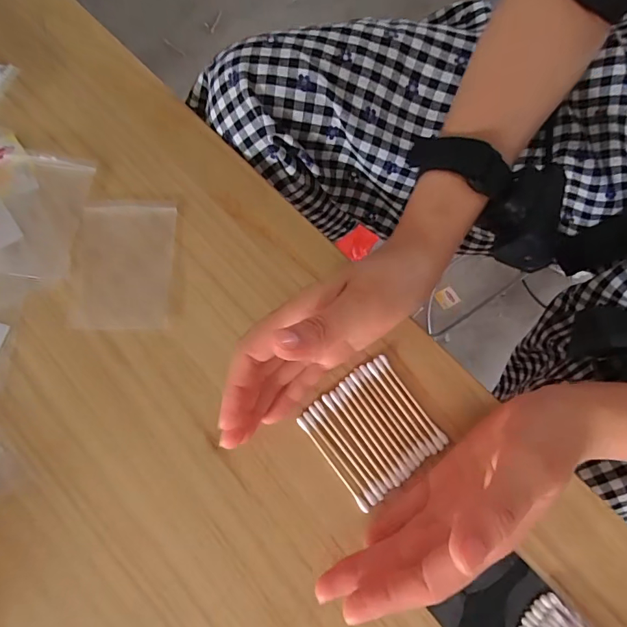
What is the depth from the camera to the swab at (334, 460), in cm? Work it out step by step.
Opposite edges: (299, 418), (368, 512)
Physical size parallel to the image plane ~ 7.2 cm
Size in the image = sqrt((368 - 299)**2 + (512 - 418)**2) = 117 px
Focal length ~ 420 px
Distance from the camera = focal length * physical size / size in the image = 420 * 7.2 / 117 = 25.8 cm
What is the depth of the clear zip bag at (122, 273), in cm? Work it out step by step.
Opposite edges: (122, 201), (122, 330)
Physical size parallel to the image plane ~ 9.0 cm
Size in the image = 330 - 201 = 129 px
Distance from the camera = focal length * physical size / size in the image = 420 * 9.0 / 129 = 29.3 cm
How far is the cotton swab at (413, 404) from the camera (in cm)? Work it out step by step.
Opposite edges: (373, 358), (443, 449)
Physical size parallel to the image plane ~ 7.4 cm
Size in the image = sqrt((443 - 373)**2 + (449 - 358)**2) = 115 px
Distance from the camera = focal length * physical size / size in the image = 420 * 7.4 / 115 = 27.0 cm
